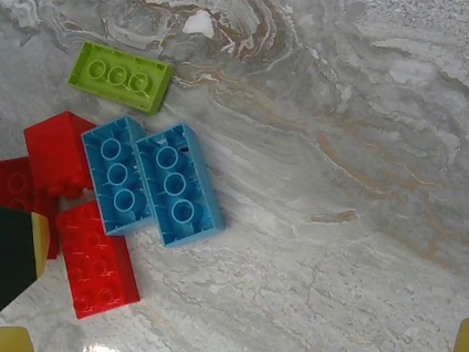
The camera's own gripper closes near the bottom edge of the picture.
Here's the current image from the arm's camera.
How far apart are the jaw tips and the light blue rectangular plastic brick at pixel <179, 189>? [millimeters] Leave out the unit.
=> 162
How far apart are the jaw tips and the red lego at pixel <98, 267>? [millimeters] Leave out the unit.
=> 173
How far apart are the jaw tips and the green brick at pixel <133, 80>? [millimeters] Leave out the unit.
=> 213
